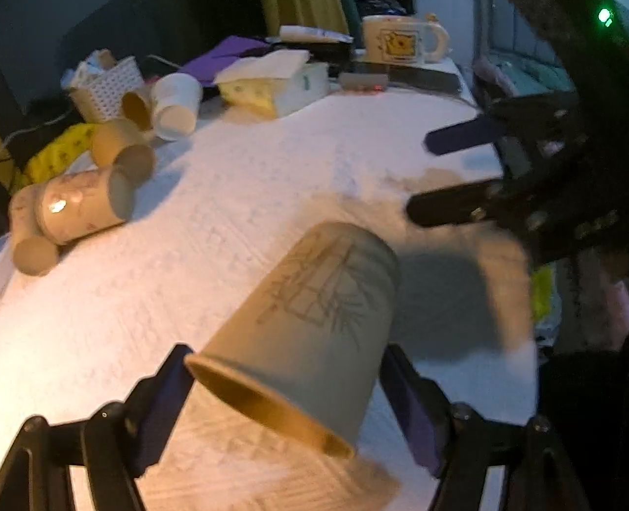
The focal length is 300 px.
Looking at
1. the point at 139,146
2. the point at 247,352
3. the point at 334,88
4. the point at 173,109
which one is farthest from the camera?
the point at 334,88

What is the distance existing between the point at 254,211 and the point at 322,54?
365 millimetres

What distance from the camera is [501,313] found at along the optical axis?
148mm

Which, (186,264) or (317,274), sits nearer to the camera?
(317,274)

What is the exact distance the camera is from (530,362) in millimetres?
125

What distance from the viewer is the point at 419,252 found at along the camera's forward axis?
7.17 inches

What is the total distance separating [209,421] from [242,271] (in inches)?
3.72

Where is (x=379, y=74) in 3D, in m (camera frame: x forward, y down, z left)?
(0.319, -0.225, -0.086)

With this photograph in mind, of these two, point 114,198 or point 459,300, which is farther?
point 114,198

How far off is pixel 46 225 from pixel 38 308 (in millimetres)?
79

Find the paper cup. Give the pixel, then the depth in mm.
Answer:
(312, 329), 87 mm

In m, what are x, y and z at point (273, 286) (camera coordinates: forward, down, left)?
(0.101, 0.011, 0.014)

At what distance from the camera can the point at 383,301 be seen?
11.1 cm

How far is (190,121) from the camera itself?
32.0cm

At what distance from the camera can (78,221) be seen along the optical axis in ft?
0.678

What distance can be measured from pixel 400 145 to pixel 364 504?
274 mm

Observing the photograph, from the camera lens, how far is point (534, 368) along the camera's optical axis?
0.123 metres

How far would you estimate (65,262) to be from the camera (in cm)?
21.9
